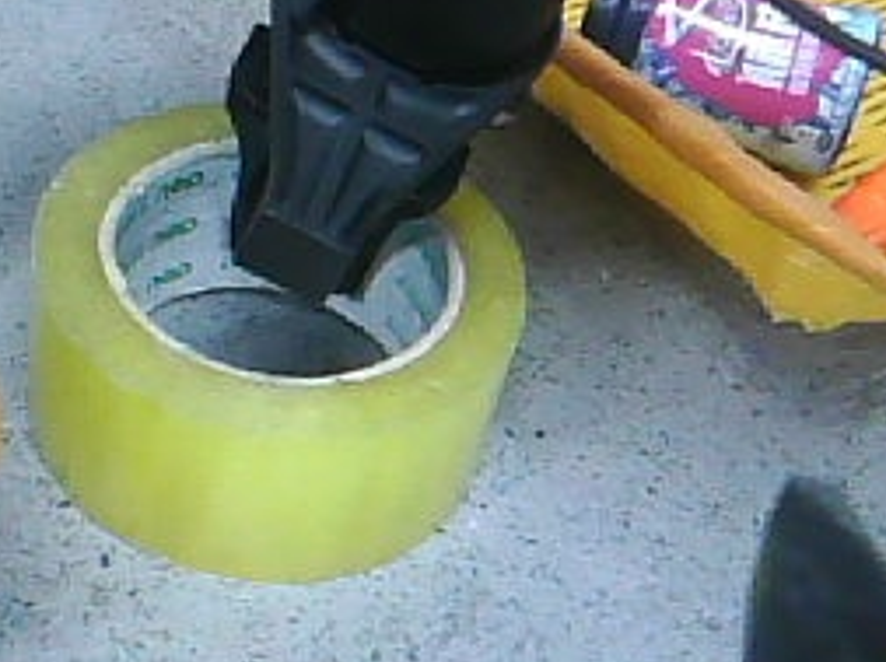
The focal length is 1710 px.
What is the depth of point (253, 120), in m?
0.366
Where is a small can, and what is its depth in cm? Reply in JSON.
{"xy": [677, 19], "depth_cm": 46.9}
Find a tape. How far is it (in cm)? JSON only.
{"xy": [243, 471], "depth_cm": 35.2}
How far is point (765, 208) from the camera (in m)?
0.394
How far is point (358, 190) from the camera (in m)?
0.348
